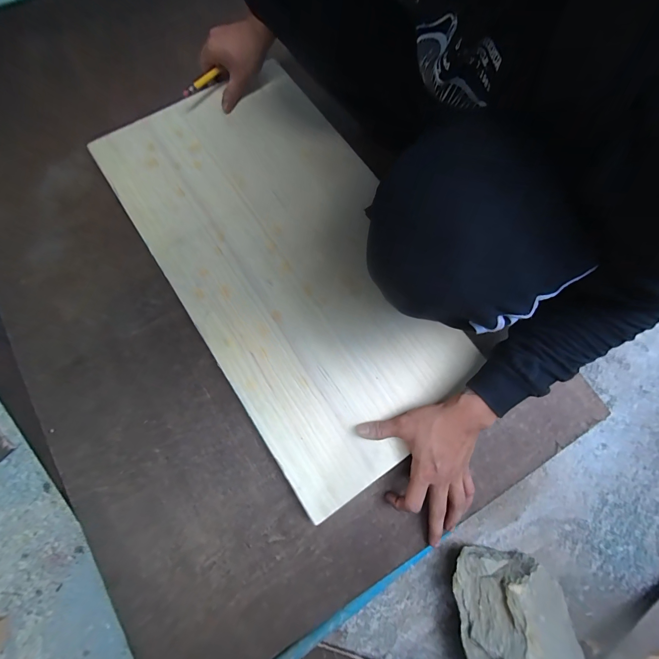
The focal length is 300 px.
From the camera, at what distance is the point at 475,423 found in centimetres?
37.0

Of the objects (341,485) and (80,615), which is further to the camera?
(80,615)

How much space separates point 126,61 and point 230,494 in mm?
1047

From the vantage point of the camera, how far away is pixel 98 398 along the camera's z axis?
44.4 cm

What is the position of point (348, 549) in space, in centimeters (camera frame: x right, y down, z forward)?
(2.7, 30.5, 41.1)

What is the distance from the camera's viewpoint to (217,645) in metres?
0.38

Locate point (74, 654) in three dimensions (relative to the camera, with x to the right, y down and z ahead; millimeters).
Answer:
(-386, 491, 449)

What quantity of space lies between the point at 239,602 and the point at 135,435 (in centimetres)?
26.7

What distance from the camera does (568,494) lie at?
514 millimetres

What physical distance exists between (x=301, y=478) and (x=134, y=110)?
987mm

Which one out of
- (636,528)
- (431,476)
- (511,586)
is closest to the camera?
(431,476)

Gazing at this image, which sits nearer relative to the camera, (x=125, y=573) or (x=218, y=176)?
(x=125, y=573)

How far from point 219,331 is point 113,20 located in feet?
2.93

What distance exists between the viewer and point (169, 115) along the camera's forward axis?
21.70 inches

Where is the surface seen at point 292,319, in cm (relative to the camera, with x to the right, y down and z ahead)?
(-5.9, -1.5, 46.3)

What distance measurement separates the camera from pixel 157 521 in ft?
1.35

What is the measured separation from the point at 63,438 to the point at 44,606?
282 mm

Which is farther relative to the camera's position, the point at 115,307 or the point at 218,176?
the point at 218,176

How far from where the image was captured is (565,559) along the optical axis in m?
0.49

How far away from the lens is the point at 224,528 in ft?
1.35

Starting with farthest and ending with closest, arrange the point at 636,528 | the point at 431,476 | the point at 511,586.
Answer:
the point at 636,528 → the point at 511,586 → the point at 431,476

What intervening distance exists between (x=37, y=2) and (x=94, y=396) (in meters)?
0.98

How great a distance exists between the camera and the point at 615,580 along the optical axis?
1.587 ft
